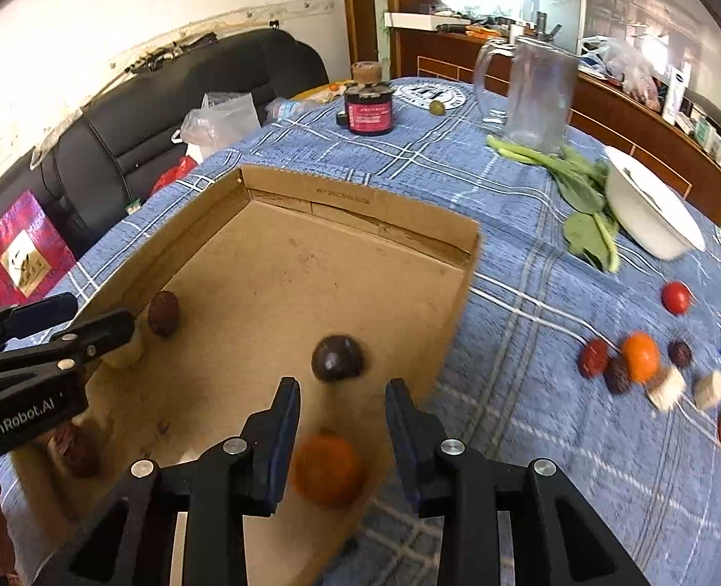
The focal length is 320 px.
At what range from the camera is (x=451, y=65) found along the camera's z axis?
0.810 meters

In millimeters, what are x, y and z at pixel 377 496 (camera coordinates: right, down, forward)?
(10, 97, 127)

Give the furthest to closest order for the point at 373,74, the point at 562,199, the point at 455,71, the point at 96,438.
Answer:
the point at 455,71
the point at 373,74
the point at 562,199
the point at 96,438

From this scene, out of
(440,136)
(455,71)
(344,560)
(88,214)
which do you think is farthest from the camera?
(455,71)

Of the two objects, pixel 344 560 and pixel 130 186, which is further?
pixel 130 186

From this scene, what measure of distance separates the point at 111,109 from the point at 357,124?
0.915 metres

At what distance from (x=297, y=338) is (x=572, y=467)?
0.584 ft

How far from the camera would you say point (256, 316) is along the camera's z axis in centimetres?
18.9

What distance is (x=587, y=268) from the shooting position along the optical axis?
0.189 m

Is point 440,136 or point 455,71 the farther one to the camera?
point 455,71

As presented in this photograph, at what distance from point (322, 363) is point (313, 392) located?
2.0 cm

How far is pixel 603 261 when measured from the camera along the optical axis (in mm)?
211

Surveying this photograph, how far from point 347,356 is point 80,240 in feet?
3.419

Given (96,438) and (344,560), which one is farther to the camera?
(96,438)

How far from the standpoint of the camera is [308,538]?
0.111m

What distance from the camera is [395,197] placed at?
198mm

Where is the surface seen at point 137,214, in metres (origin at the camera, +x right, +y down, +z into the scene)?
(-0.237, -0.087, 0.267)

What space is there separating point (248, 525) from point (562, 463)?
0.166 meters

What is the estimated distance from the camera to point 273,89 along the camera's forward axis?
0.957 m

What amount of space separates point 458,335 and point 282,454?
132 mm

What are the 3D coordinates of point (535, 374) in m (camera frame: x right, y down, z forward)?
(0.104, 0.047, 0.160)

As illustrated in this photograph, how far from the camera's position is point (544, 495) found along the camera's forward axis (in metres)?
0.054

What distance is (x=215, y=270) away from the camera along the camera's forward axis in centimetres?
21.5
